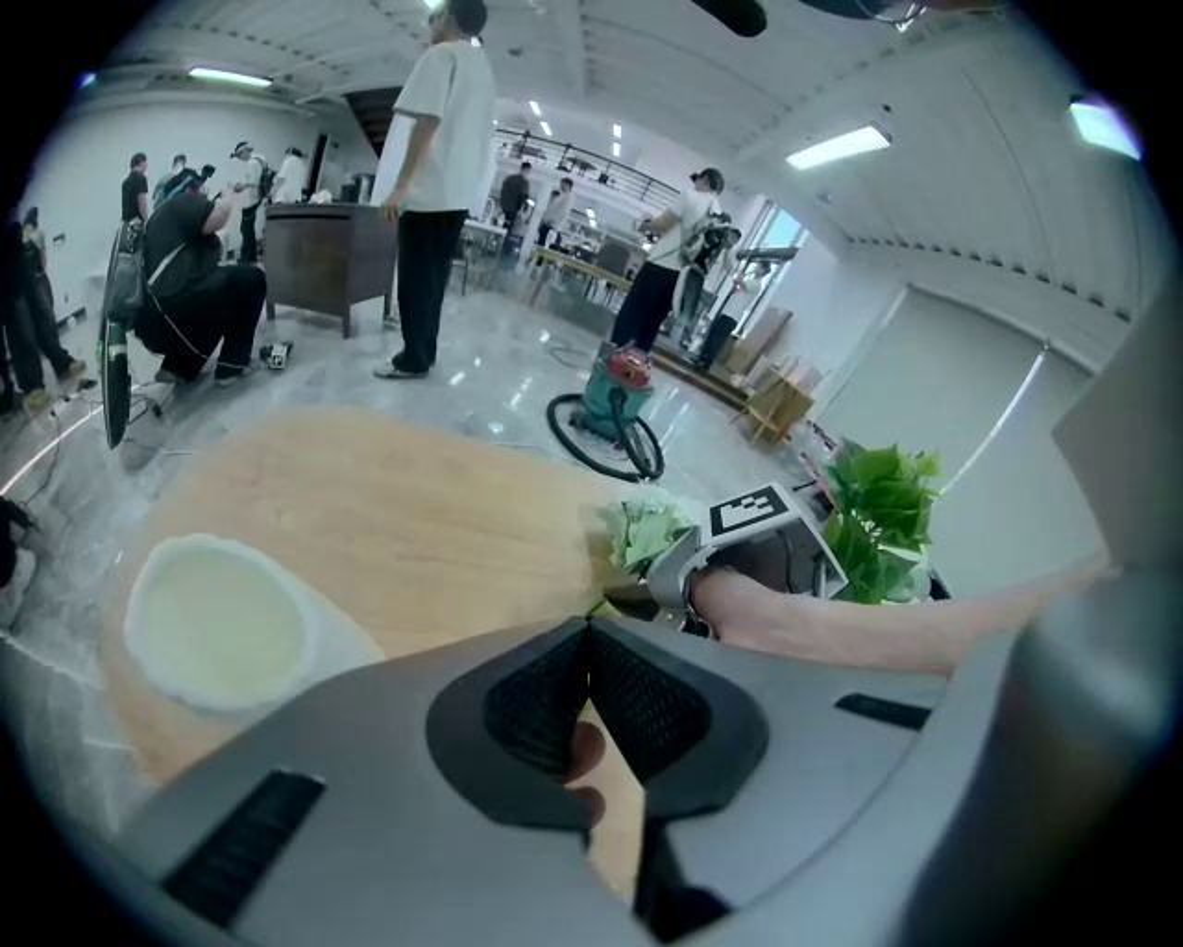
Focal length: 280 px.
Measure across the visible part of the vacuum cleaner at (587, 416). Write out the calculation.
Physical size ≈ 46.9 cm
Edge pixels: (550, 422), (640, 410)
Size in pixels = √((640 - 550)² + (422 - 410)²) = 91 px
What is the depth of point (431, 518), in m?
0.289
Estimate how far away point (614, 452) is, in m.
1.435
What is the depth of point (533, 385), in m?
1.625
